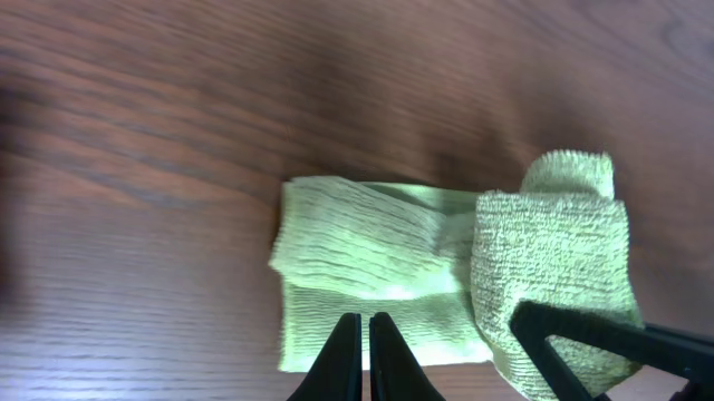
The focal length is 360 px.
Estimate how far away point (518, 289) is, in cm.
15.7
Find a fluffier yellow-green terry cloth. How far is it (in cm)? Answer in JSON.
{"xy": [425, 254], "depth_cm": 22.8}
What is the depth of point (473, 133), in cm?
27.4
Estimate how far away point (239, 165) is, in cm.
20.8
